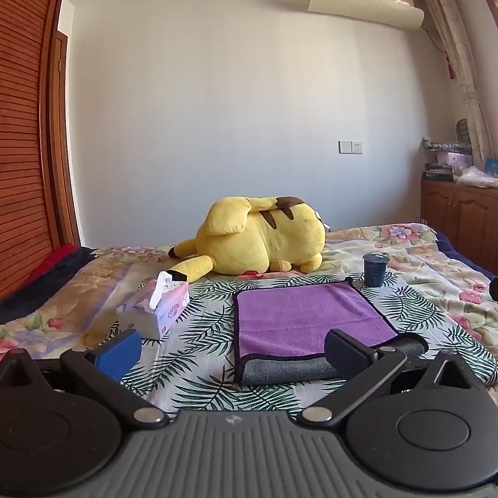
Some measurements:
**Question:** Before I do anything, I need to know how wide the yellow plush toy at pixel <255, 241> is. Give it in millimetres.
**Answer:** 202 mm wide.

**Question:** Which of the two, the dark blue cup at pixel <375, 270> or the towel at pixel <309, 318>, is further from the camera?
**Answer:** That's the dark blue cup.

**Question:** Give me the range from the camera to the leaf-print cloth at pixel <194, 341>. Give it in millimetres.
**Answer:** Close to 453 mm.

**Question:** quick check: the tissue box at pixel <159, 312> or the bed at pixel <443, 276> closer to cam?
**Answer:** the tissue box

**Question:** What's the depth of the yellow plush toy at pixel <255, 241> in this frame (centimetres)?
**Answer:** Looks like 75.9 cm.

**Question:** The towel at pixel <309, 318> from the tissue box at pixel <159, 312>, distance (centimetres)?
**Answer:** It's about 26.0 cm.

